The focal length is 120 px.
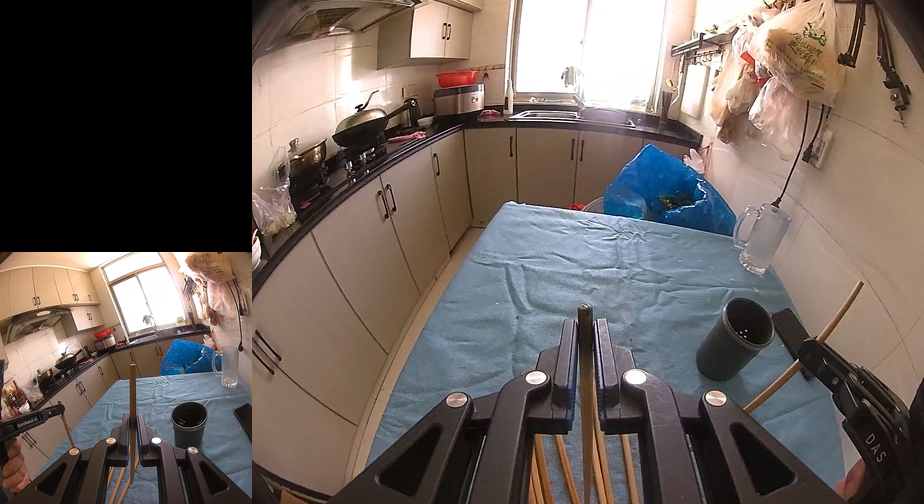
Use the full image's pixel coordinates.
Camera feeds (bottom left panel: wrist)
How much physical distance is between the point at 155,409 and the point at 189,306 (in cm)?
173.5

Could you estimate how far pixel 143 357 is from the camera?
1.604 m

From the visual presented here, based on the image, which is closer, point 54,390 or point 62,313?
point 54,390

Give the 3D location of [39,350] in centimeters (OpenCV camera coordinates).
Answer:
(-117.1, -39.1, 128.2)

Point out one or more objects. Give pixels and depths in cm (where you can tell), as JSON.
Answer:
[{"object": "glass mug", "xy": [229, 368]}, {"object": "blue plastic bag", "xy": [187, 356], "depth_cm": 75.8}, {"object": "holder", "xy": [189, 426]}]

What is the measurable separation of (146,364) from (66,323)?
139.2 cm

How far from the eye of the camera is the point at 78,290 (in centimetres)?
144.9

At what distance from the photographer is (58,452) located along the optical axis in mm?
331

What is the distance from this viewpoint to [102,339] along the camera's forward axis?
166.1 centimetres

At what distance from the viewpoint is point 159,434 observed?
1.007 feet

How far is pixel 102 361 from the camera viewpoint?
5.299 ft

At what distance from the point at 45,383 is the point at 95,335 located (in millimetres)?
1300

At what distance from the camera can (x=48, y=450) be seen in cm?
75.4

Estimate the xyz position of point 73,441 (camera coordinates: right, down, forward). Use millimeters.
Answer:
(-201, 239, 373)

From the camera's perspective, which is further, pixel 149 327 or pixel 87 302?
pixel 149 327

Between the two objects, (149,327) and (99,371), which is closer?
(99,371)

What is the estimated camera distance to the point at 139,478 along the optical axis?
20.0 centimetres

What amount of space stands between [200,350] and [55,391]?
1242 mm
